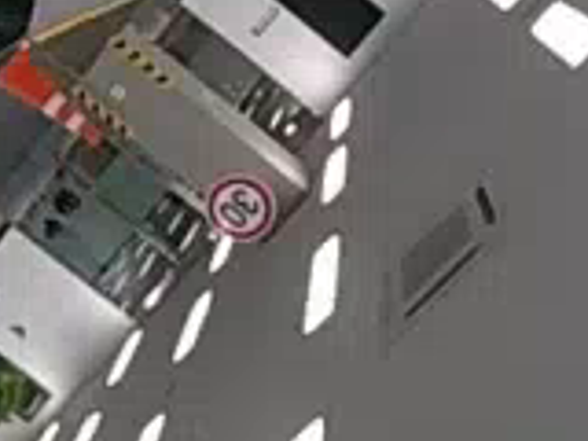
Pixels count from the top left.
Input: Report the depth value at point column 27, row 332. (in meters) Format: JSON
Output: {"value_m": 10.20}
Input: Tell me: point column 79, row 317 or point column 328, row 292, which is nearer the camera? Format: JSON
Output: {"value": "point column 328, row 292"}
Input: Please tell me the depth of point column 38, row 273 as seen from the camera. (in meters) Format: JSON
Output: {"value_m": 10.45}
Input: What's the distance from my viewpoint to point column 413, row 20, in meters? Format: JSON
Output: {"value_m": 9.57}
Input: Between point column 424, row 325 and point column 534, row 93, which is at greater depth? Format: JSON
Output: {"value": "point column 534, row 93"}
Input: Between point column 27, row 332 and point column 424, row 325, what's the distance, in meters? Format: JSON
Output: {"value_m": 7.43}
Input: Determine the distance from point column 38, row 273 to point column 413, row 20. (in meters) Format: JSON
Output: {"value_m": 5.83}
Input: Give me the direct distance from point column 534, row 93 to point column 328, row 292. (in meters) Format: JSON
Output: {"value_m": 1.88}
